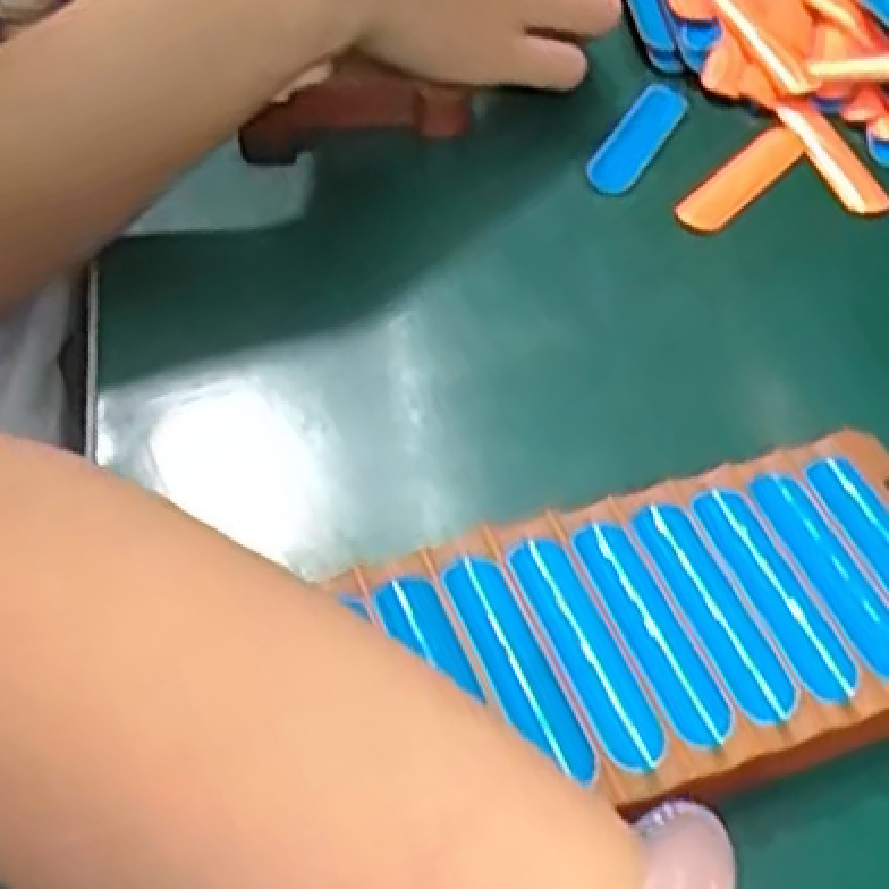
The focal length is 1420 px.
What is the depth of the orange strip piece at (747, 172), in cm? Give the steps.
Opposite edges: (687, 229), (793, 133)
Actual size ≈ 4.6 cm
Apparent size = √((793 − 687)² + (229 − 133)²) = 143 px
Depth = focal length × actual size / apparent size = 1420 × 4.6 / 143 = 45.7 cm
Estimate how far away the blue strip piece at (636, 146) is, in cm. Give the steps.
Opposite edges: (676, 88), (597, 192)
Actual size ≈ 4.3 cm
Apparent size = √((676 − 597)² + (192 − 88)²) = 131 px
Depth = focal length × actual size / apparent size = 1420 × 4.3 / 131 = 46.6 cm
